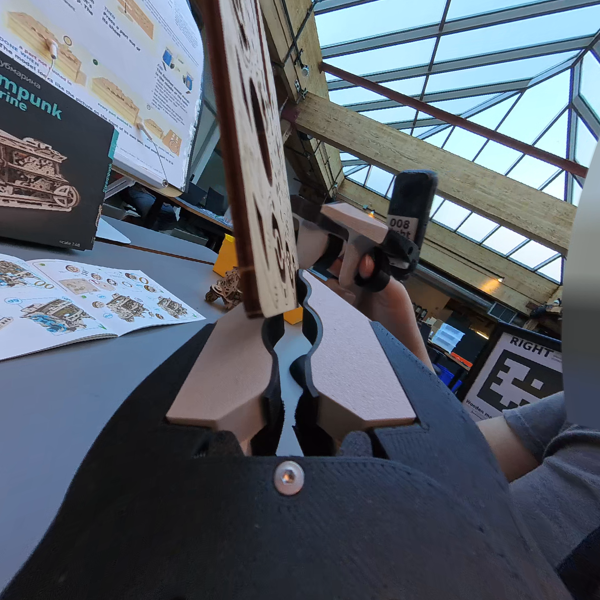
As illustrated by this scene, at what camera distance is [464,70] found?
459.9cm

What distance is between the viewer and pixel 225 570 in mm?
40

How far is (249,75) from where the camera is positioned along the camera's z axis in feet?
0.24

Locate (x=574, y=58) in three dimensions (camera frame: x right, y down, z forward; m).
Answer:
(4.240, -3.742, 4.044)

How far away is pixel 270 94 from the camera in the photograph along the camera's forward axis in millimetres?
119

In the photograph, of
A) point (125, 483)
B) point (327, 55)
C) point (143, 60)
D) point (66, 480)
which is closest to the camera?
point (125, 483)

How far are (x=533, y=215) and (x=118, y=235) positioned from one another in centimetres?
507.5

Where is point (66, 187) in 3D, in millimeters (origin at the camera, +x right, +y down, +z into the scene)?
(-283, -136, 308)

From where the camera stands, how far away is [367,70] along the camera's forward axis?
191.54 inches

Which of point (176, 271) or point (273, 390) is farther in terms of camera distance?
point (176, 271)

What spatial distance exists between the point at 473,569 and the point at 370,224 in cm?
18.7

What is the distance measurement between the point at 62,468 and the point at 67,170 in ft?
1.09

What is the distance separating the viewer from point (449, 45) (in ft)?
14.07

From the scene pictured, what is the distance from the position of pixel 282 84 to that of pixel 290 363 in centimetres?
562.9

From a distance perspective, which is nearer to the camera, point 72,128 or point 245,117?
point 245,117

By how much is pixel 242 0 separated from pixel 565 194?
23.895ft

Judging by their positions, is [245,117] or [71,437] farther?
[71,437]

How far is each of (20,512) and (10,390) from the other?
0.250ft

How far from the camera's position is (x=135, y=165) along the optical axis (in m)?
0.41

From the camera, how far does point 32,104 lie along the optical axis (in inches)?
10.29

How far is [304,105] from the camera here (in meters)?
4.64

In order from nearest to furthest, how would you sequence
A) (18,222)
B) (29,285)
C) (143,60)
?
1. (29,285)
2. (18,222)
3. (143,60)

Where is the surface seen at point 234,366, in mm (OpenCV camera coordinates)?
(-20, 20, 79)
